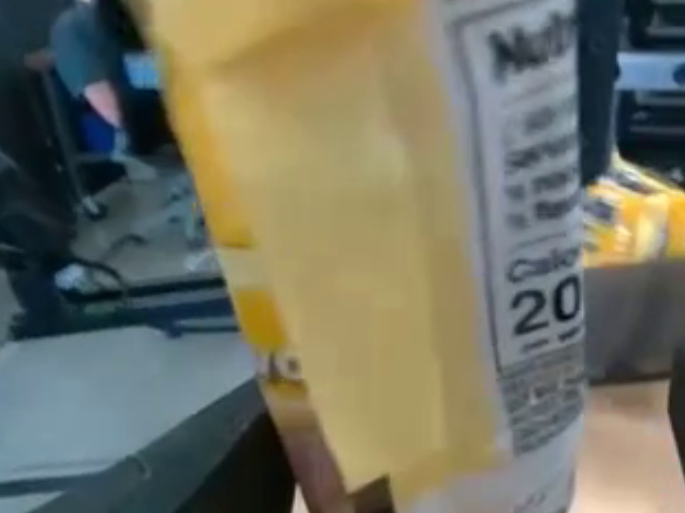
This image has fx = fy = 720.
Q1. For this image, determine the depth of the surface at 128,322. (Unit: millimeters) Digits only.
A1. 673

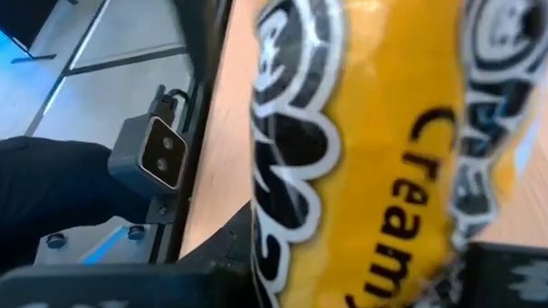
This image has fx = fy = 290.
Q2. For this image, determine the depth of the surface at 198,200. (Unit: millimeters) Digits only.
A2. 228

